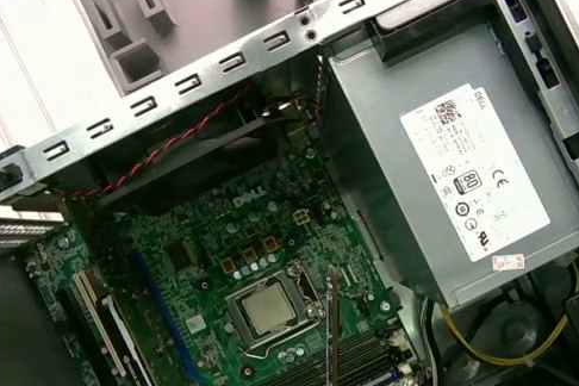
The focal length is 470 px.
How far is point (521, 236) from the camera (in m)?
0.224
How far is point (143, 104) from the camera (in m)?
0.208
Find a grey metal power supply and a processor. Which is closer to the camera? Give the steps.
Grey metal power supply: pixel (459, 162), depth ≈ 22.4 cm
Processor: pixel (269, 311), depth ≈ 36.1 cm
Compare the depths: 22.4 < 36.1
Answer: grey metal power supply
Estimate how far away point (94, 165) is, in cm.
22.2
